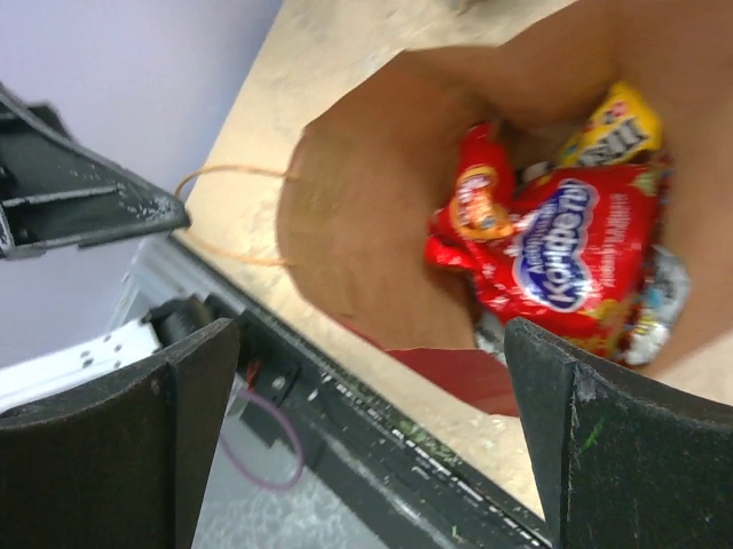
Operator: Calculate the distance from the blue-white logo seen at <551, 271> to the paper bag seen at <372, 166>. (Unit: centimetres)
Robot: 16.7cm
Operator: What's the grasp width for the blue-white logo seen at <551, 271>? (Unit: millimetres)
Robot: 51mm
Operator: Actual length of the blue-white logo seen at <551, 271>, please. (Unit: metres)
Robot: 0.103m
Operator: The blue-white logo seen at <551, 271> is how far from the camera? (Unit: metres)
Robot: 0.351m
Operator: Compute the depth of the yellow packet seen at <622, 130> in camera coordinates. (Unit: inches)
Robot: 14.8in
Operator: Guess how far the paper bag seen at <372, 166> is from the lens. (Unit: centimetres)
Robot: 37.6cm
